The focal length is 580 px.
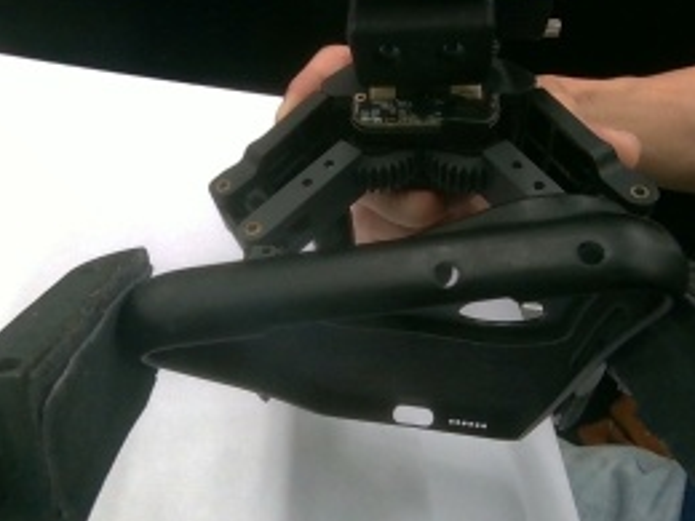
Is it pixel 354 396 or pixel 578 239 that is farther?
pixel 354 396

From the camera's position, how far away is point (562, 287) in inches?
2.96

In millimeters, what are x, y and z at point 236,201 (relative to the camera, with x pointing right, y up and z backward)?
(-36, 19, -184)

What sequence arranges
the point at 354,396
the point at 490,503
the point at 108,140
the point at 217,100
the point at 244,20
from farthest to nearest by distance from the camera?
the point at 244,20
the point at 217,100
the point at 108,140
the point at 490,503
the point at 354,396

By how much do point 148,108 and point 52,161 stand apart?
0.104m

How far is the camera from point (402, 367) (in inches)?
4.24

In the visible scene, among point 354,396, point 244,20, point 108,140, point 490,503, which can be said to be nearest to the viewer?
point 354,396

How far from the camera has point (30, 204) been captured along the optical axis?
33.3 cm

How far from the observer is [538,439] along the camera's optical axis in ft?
0.864

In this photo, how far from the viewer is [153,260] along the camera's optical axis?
318 millimetres

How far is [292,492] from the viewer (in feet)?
0.737

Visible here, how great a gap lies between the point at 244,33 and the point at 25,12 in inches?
15.27

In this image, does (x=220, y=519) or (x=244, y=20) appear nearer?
(x=220, y=519)

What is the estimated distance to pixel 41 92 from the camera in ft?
1.450

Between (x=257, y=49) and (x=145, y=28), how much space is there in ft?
0.623

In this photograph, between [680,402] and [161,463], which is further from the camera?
[161,463]

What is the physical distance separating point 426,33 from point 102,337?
0.431 feet

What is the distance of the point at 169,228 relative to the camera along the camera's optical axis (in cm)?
33.9

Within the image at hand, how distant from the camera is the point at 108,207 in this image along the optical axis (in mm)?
345

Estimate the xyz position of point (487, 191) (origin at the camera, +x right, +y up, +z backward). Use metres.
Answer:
(0.043, 0.022, -0.181)

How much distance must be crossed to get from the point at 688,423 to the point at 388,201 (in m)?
0.136

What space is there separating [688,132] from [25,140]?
0.413m

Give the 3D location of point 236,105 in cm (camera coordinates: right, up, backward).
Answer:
(-9.4, 13.0, -48.0)
